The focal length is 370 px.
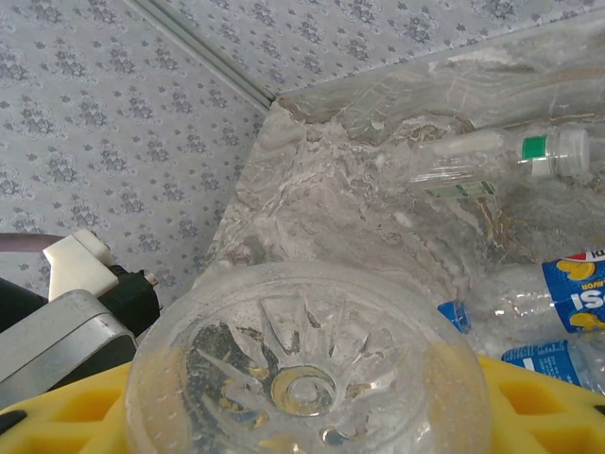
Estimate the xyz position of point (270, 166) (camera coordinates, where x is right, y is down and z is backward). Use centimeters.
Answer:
(-6.5, -12.0, -73.3)

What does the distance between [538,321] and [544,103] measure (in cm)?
25.3

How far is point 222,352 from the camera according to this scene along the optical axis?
0.265ft

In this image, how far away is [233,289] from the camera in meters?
0.09

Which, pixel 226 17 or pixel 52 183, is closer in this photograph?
pixel 52 183

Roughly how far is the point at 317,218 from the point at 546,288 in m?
0.35

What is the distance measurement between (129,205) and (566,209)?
2.282 ft

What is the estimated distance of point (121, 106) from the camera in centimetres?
69.2

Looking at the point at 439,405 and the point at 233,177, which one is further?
the point at 233,177

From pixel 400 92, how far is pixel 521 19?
172 mm

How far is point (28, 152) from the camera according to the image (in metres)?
0.61

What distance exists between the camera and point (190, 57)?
768 millimetres

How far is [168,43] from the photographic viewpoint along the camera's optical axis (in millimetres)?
736

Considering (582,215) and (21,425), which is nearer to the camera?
(21,425)

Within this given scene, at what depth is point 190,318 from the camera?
0.08 metres

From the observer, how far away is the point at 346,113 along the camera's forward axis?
635 mm

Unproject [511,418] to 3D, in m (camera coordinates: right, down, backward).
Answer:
(0.033, 0.031, -0.059)

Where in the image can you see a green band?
[534, 148]
